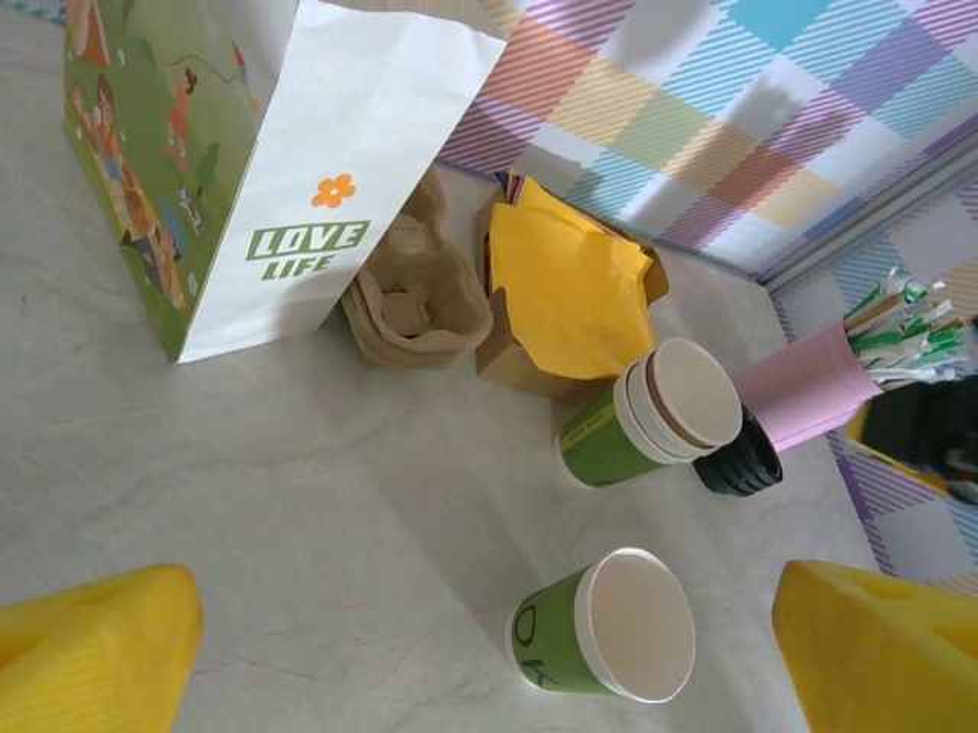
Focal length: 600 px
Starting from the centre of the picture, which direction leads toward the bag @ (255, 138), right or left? Left
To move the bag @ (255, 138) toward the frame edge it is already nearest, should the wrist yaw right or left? Right
